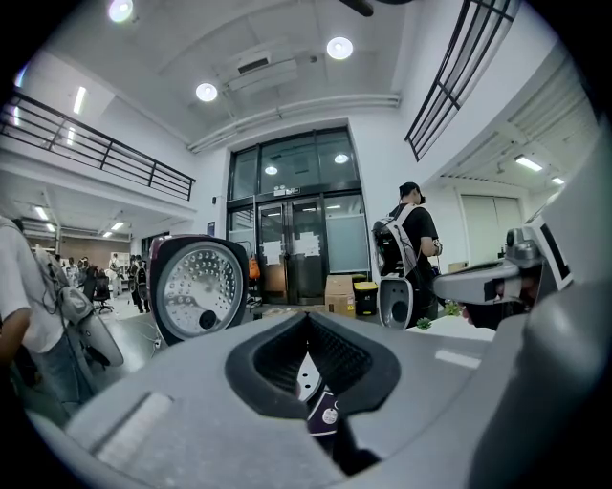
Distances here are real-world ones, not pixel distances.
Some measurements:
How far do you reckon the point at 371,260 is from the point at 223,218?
3.88 metres.
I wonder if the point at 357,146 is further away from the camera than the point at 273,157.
No.
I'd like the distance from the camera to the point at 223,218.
3.63 metres.
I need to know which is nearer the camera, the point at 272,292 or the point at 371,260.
The point at 371,260.
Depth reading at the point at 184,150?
3.29 metres.
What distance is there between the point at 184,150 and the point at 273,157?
2.99 metres.
